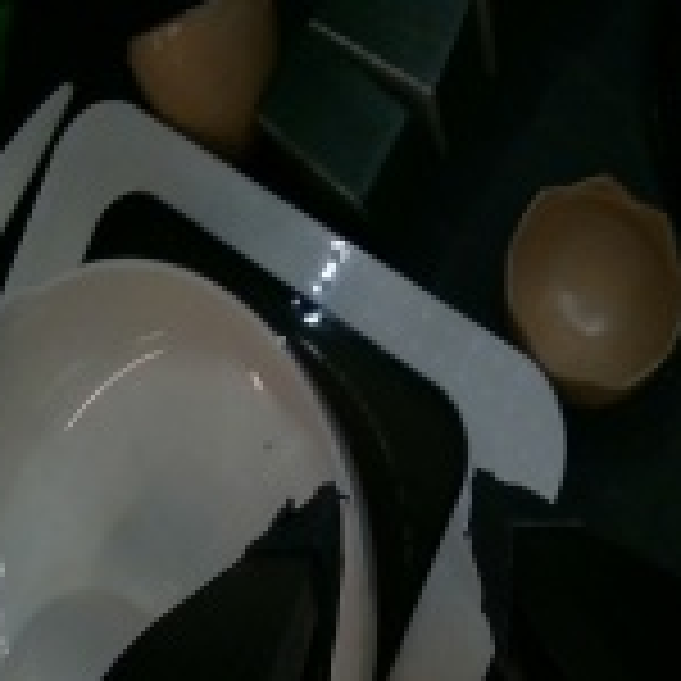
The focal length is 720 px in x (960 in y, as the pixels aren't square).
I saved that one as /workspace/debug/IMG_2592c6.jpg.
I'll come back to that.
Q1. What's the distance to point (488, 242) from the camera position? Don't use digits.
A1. fourteen centimetres

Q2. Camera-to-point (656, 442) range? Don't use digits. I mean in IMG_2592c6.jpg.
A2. twelve centimetres

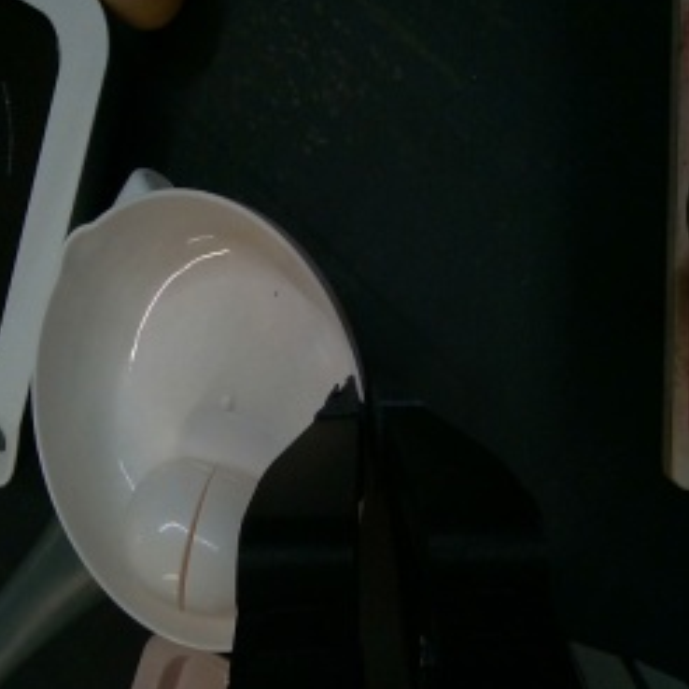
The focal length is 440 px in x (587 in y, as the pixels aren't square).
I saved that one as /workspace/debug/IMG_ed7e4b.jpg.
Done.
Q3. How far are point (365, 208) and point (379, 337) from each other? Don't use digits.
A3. four centimetres

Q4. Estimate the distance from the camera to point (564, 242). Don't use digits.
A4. sixteen centimetres

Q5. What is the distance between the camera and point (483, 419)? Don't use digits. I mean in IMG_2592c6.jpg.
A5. eleven centimetres

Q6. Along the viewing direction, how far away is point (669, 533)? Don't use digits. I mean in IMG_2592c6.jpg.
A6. twelve centimetres

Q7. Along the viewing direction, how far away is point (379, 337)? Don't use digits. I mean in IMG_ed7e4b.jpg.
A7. seventeen centimetres

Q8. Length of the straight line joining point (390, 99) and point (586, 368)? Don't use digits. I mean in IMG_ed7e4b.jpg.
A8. ten centimetres

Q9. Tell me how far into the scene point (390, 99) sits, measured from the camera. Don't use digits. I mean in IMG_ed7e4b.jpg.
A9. seventeen centimetres

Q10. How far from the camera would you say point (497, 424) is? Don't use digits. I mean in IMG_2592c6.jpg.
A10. eleven centimetres

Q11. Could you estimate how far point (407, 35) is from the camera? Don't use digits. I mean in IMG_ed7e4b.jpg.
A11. sixteen centimetres

